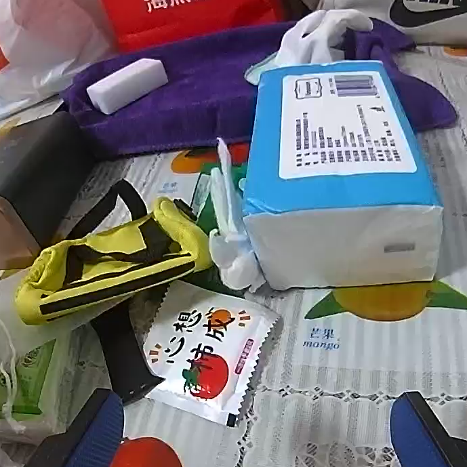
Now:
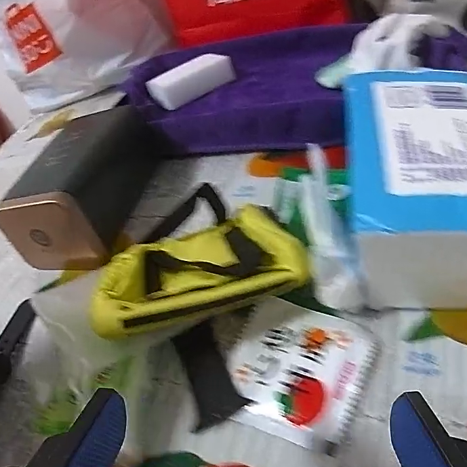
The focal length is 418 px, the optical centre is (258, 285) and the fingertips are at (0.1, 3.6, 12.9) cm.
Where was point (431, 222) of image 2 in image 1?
[318, 201]
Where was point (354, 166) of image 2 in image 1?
[251, 155]
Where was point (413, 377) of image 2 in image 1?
[313, 352]
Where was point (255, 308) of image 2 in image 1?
[167, 294]
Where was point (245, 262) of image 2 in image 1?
[154, 250]
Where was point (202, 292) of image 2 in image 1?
[110, 278]
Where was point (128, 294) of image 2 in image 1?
[48, 284]
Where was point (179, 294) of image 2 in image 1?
[91, 281]
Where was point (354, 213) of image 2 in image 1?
[246, 197]
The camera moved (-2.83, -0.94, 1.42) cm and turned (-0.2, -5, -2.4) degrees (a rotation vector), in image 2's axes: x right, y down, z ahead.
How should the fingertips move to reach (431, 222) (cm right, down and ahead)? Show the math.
Match in image 1: (318, 201)
Lens distortion: too large to triangulate
Depth by eye ≈ 15.8 cm
Right of the camera ≈ 7.0 cm
Down from the camera ≈ -2.6 cm
From the fingertips = (right, down, depth) - fingertips = (7.0, -2.6, 15.8) - (0.1, 3.6, 12.9) = (6.9, -6.2, 2.9) cm
Would closing now pinch that exact spot? no
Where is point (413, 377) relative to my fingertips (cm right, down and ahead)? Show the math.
Match in image 1: (313, 352)
Lens distortion: too large to triangulate
Depth by eye ≈ 17.5 cm
Right of the camera ≈ 6.9 cm
Down from the camera ≈ 4.1 cm
From the fingertips = (right, down, depth) - fingertips = (6.9, 4.1, 17.5) - (0.1, 3.6, 12.9) = (6.8, 0.5, 4.6) cm
Would closing now pinch that exact spot? no
